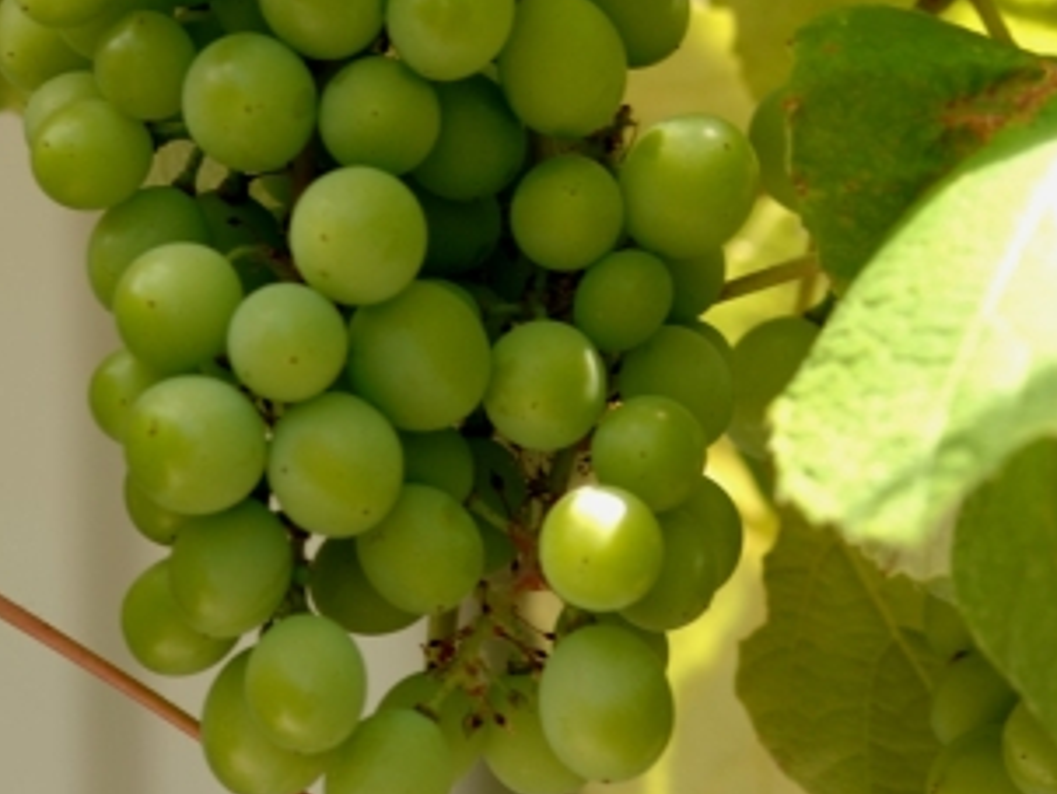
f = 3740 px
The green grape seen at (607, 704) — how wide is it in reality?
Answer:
Around 15mm
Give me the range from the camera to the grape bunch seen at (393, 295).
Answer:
Around 437mm
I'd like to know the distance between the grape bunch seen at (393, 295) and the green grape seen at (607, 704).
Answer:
Around 54mm
